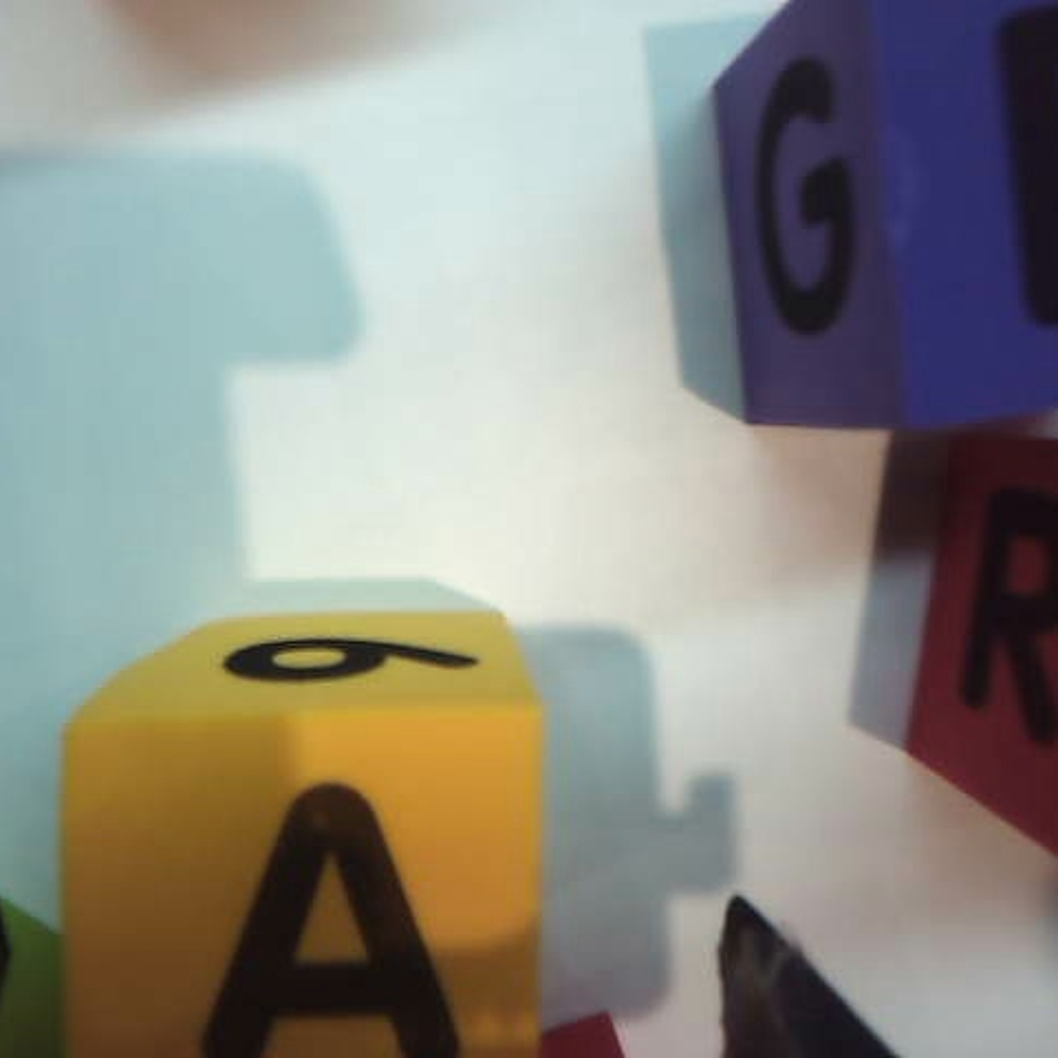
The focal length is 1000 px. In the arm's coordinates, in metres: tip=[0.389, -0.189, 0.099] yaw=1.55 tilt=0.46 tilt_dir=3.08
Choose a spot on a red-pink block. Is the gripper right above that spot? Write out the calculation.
Red-pink block: pixel (1026, 717)
Spot straight below the gripper: (364, 892)
Gap right in the picture ≈ 0.083 m
Gap up in the picture ≈ 0.015 m
Picture right, in the arm's axes = (cos(yaw), sin(yaw)) = (cos(1.55), sin(1.55)) = (0.021, 1.000)
Picture up, in the arm's axes = (-sin(yaw), cos(yaw)) = (-1.000, 0.021)
Move = gap right * picture right + gap up * picture up = 0.083 * (0.021, 1.000) + 0.015 * (-1.000, 0.021) = (-0.013, 0.083) m
Goal = tip + move = (0.389, -0.189) + (-0.013, 0.083) = (0.376, -0.106) m
Length of the move = sqrt((-0.013)^2 + 0.083^2) = 0.084 m
Lined up (within 0.02 m)? 0.084 >= 0.02, so no
